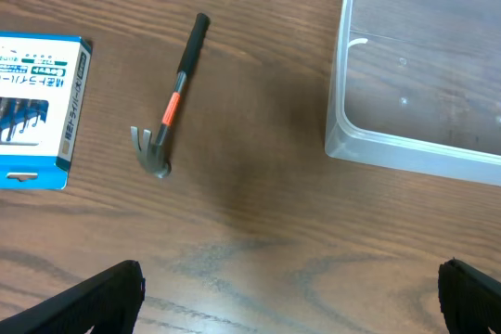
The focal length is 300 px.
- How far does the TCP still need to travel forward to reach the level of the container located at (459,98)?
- Around 28.3 cm to go.
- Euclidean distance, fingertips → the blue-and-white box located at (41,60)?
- The fingertips are 33.1 cm from the blue-and-white box located at (41,60).
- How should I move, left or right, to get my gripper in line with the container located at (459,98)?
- Right, I think.
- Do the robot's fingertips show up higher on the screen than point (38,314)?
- Yes.
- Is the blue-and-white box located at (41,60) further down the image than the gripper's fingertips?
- No.
